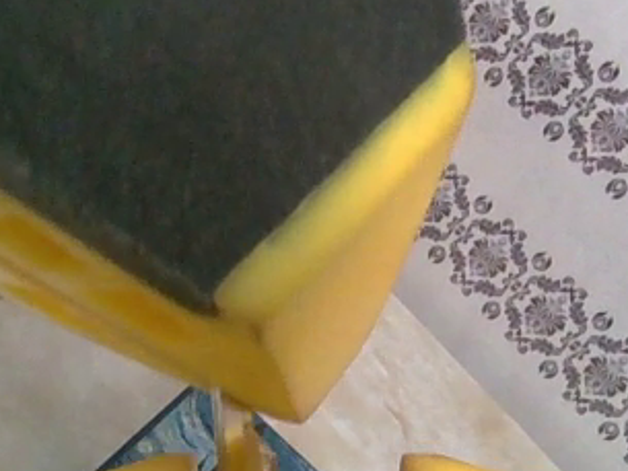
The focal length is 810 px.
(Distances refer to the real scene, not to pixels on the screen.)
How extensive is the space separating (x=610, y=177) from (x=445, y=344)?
0.584 feet

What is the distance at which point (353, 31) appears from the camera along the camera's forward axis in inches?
2.42

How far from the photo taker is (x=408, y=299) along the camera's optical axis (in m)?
0.66

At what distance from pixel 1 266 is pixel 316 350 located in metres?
0.03

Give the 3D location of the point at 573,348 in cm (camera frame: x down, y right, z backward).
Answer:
(8.3, 19.1, -60.6)

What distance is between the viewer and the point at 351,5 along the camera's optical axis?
6.1cm

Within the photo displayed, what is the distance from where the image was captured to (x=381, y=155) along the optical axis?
0.06 metres

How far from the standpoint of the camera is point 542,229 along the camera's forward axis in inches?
23.70

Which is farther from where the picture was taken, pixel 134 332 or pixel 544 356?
pixel 544 356

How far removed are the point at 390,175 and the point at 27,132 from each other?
0.03 meters

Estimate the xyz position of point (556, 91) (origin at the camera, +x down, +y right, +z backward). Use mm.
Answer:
(-104, 174, -580)

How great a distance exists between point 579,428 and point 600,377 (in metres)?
0.04

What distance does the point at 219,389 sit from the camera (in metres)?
0.08

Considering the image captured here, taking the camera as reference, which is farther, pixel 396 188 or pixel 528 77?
pixel 528 77

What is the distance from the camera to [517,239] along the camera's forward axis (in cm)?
61.3

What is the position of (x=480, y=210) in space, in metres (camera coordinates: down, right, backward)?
(-0.019, 0.127, -0.622)

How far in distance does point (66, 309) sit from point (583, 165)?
1.824 feet

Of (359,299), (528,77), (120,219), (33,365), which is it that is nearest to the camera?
(120,219)

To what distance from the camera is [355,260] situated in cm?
6.6

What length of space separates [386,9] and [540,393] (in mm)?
598

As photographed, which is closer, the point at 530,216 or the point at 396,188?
the point at 396,188

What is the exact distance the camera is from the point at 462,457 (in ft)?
1.79

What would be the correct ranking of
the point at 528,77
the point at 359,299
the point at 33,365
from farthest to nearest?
the point at 528,77, the point at 33,365, the point at 359,299
